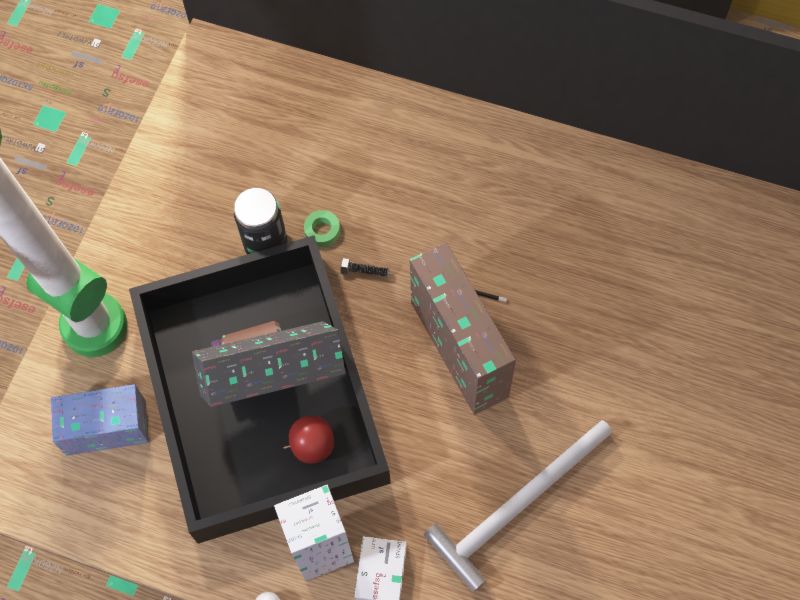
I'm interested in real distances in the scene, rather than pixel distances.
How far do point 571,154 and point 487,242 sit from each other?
0.718 ft

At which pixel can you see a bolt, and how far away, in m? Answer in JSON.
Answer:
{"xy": [362, 268], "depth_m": 1.972}

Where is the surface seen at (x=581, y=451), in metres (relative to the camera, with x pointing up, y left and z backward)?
(-0.227, -0.272, -1.837)

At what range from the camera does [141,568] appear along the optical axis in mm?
1807

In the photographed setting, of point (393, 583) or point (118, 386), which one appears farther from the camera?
point (118, 386)

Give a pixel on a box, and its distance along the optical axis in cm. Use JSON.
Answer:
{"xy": [461, 328], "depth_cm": 176.6}

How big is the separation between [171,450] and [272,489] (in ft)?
0.538

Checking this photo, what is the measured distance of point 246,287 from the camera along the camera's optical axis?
1.979 meters

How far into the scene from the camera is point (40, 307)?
281.8 centimetres

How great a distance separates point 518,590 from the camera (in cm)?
178.2

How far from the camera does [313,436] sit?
1.804 meters

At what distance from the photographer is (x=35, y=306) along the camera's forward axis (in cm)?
282.0

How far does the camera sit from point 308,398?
1.902 metres

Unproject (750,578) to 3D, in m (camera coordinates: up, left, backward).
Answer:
(-0.405, -0.509, -1.782)

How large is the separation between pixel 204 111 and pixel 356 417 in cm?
61.7

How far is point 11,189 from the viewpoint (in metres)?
1.498

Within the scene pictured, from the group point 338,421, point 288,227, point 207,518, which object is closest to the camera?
point 207,518

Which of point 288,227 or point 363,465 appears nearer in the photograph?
point 363,465

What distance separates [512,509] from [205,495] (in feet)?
1.510
